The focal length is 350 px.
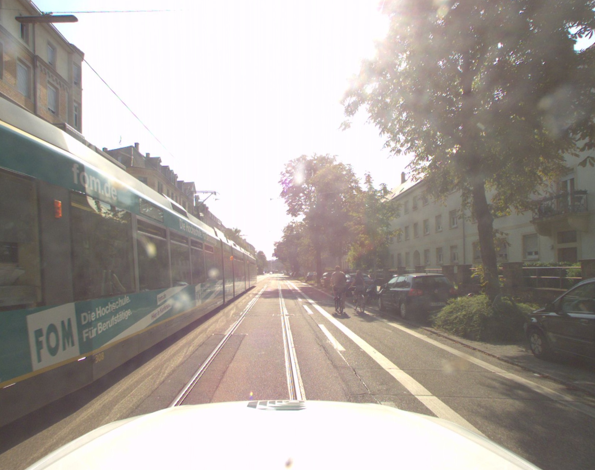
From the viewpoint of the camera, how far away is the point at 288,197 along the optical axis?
38.5m

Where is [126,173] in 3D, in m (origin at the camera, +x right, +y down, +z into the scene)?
(-3.14, -1.09, 6.29)

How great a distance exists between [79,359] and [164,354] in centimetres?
267

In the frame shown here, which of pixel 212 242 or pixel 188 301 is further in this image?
pixel 212 242

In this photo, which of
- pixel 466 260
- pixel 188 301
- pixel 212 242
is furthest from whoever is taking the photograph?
pixel 466 260

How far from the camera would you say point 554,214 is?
19.5 metres

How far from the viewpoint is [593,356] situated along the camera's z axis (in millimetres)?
5272

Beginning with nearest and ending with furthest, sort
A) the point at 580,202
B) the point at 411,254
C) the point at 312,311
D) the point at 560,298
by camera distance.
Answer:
the point at 560,298
the point at 312,311
the point at 580,202
the point at 411,254

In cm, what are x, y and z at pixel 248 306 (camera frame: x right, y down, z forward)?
(-235, 331, 1617)

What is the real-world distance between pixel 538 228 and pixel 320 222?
48.0ft

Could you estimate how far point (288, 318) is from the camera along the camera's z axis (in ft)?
37.7

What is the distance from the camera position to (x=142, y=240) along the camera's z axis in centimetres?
591

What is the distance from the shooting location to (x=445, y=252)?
108ft

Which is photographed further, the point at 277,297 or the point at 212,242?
the point at 277,297

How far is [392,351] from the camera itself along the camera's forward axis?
6859 mm

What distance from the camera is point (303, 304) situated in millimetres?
16725

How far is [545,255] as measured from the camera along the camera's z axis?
21.0m

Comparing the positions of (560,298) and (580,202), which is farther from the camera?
(580,202)

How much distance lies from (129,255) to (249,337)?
4.12 m

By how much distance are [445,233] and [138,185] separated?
102ft

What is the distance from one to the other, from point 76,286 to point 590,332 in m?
7.09

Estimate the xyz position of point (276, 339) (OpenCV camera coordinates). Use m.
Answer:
(-0.49, 2.31, 7.64)

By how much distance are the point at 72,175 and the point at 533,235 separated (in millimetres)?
24648
